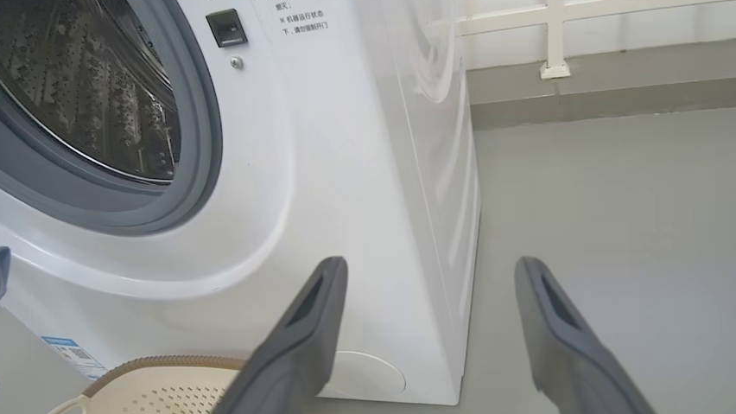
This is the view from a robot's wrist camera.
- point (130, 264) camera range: 475 mm
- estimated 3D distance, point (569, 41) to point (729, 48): 372 mm
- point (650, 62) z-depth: 947 mm
